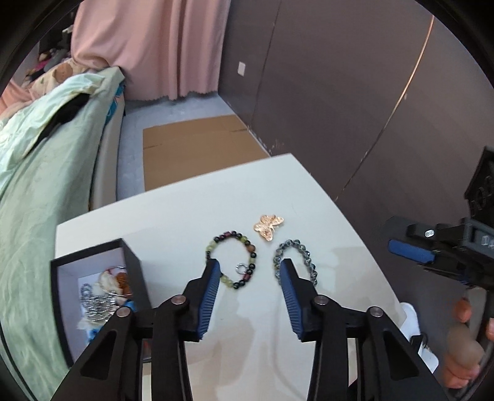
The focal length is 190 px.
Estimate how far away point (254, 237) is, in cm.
23.7
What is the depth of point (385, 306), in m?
0.196
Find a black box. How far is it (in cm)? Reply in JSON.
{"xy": [136, 271], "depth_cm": 16.3}
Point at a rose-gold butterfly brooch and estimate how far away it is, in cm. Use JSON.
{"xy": [267, 227], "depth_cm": 24.5}
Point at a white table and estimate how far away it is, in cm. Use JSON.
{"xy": [185, 216], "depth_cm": 23.8}
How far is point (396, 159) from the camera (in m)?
0.410
